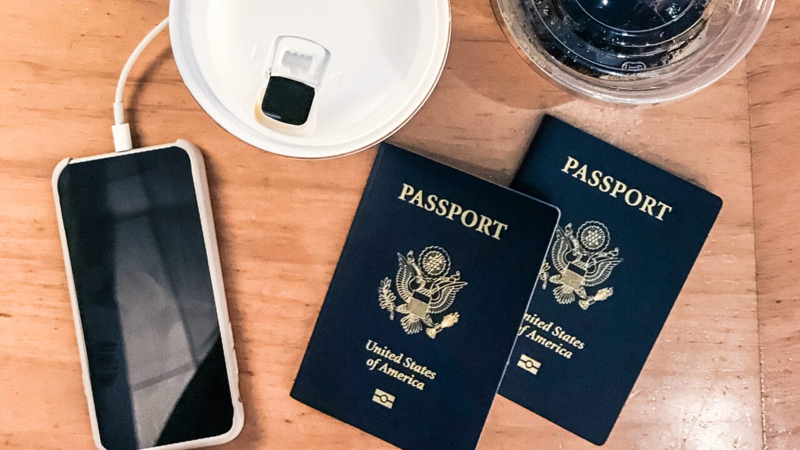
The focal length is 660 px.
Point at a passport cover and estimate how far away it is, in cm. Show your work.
Position in the image: (600, 275)
Edge pixels: (571, 430), (624, 152)
Apparent size = sqrt((624 - 571)^2 + (430 - 152)^2) = 283 px
True size ≈ 13.1 cm
Depth = focal length * true size / apparent size = 660 * 13.1 / 283 = 30.6 cm
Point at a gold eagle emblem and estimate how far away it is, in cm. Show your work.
Position in the image: (422, 291)
Edge pixels: (410, 334), (434, 247)
Apparent size = sqrt((434 - 410)^2 + (334 - 247)^2) = 90 px
True size ≈ 4.2 cm
Depth = focal length * true size / apparent size = 660 * 4.2 / 90 = 30.8 cm
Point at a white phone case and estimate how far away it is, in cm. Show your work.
Position in the image: (216, 288)
Edge pixels: (137, 149), (197, 447)
Apparent size = sqrt((197 - 137)^2 + (447 - 149)^2) = 304 px
True size ≈ 13.9 cm
Depth = focal length * true size / apparent size = 660 * 13.9 / 304 = 30.2 cm
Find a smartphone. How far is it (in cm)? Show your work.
Position in the image: (149, 299)
Edge pixels: (122, 152), (175, 447)
Apparent size = sqrt((175 - 122)^2 + (447 - 152)^2) = 300 px
True size ≈ 13.8 cm
Depth = focal length * true size / apparent size = 660 * 13.8 / 300 = 30.4 cm
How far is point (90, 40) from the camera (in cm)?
30.1
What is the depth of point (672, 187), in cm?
30.3
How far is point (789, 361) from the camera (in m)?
0.32
